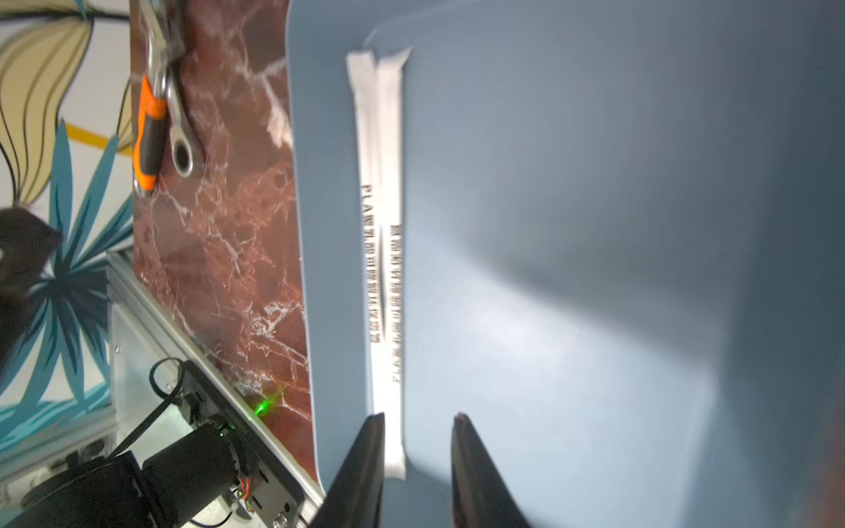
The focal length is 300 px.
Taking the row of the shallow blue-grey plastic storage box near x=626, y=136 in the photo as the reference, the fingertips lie below it.
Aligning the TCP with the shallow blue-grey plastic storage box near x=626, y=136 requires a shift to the right.
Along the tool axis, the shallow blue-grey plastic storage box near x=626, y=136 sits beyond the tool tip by 2 inches.
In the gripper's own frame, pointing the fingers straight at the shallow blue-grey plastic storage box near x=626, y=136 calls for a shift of 3 inches to the right and 3 inches up.
